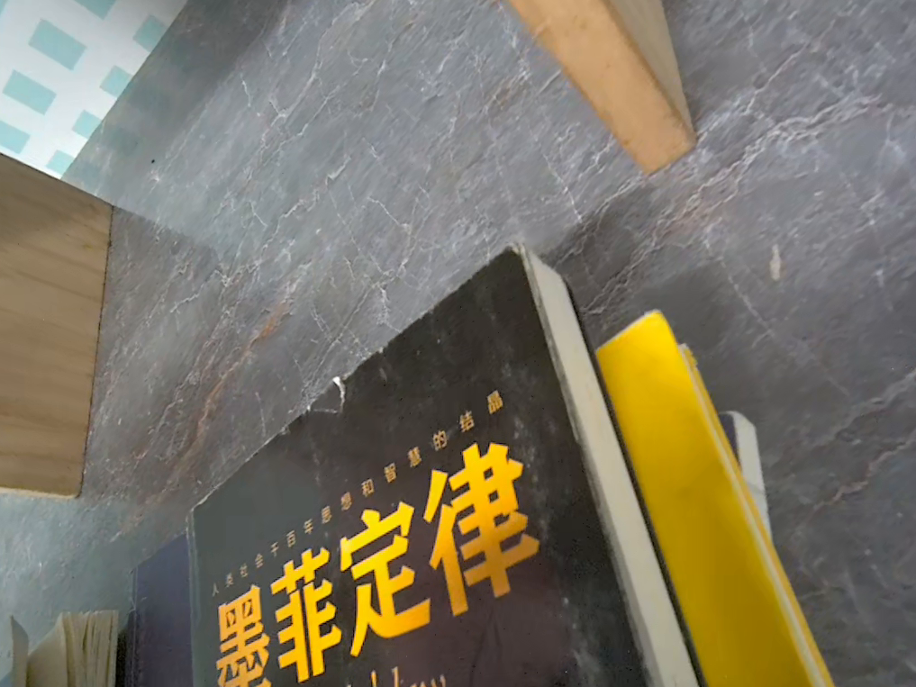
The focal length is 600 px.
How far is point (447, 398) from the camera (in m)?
0.12
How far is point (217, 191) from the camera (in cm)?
32.6
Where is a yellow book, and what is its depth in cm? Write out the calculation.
Location: (763, 667)
Edge pixels: (688, 628), (790, 584)
Size in the image = sqrt((790 - 688)**2 + (628 - 584)**2) = 111 px
Real size ~ 1.7 cm
Distance from the camera = focal length * real size / size in the image = 600 * 1.7 / 111 = 9.2 cm
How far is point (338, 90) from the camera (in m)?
0.27
